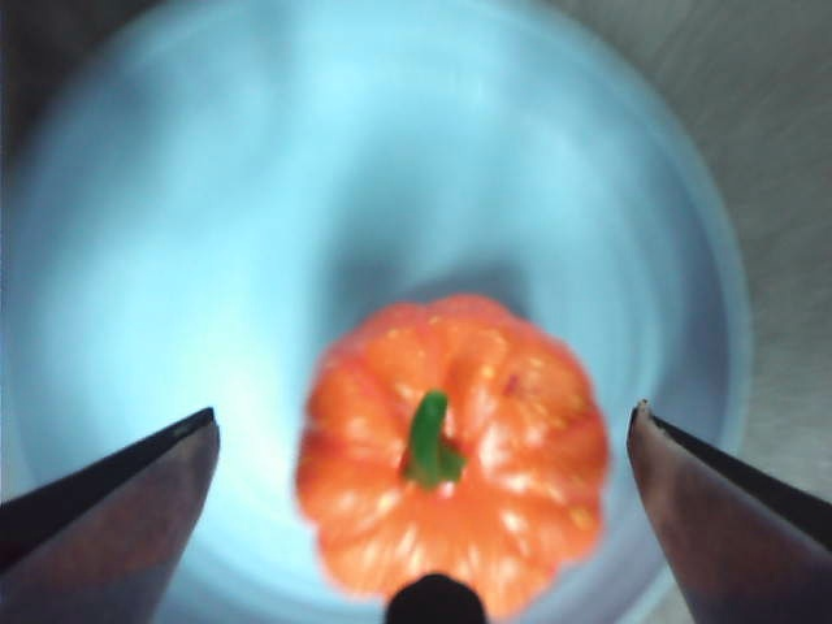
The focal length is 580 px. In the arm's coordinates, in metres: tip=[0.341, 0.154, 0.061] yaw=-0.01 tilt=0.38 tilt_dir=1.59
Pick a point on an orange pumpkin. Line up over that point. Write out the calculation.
Orange pumpkin: at (477, 493)
Where the gripper would land: (426, 423)
Gap right in the picture ≈ 0.011 m
Gap up in the picture ≈ -0.015 m
Picture right, in the arm's axes = (cos(yaw), sin(yaw)) = (cos(-0.01), sin(-0.01)) = (1.000, -0.010)
Picture up, in the arm's axes = (-sin(yaw), cos(yaw)) = (0.010, 1.000)
Move = gap right × picture right + gap up × picture up = 0.011 × (1.000, -0.010) + (-0.015) × (0.010, 1.000) = (0.011, -0.015) m
Goal = tip + move = (0.341, 0.154) + (0.011, -0.015) = (0.352, 0.139) m
Distance to move = √(0.011² + (-0.015)²) = 0.019 m
Lined up before moving (within 0.02 m)? 0.019 < 0.02, so yes
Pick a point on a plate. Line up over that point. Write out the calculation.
Plate: at (264, 172)
Where the gripper would land: (426, 423)
Gap right in the picture ≈ -0.051 m
Gap up in the picture ≈ 0.067 m
Picture right, in the arm's axes = (cos(yaw), sin(yaw)) = (cos(-0.01), sin(-0.01)) = (1.000, -0.010)
Picture up, in the arm's axes = (-sin(yaw), cos(yaw)) = (0.010, 1.000)
Move = gap right × picture right + gap up × picture up = -0.051 × (1.000, -0.010) + 0.067 × (0.010, 1.000) = (-0.050, 0.068) m
Goal = tip + move = (0.341, 0.154) + (-0.050, 0.068) = (0.291, 0.222) m
Distance to move = √((-0.050)² + 0.068²) = 0.084 m
Lined up before moving (within 0.02 m)? 0.084 ≥ 0.02, so no
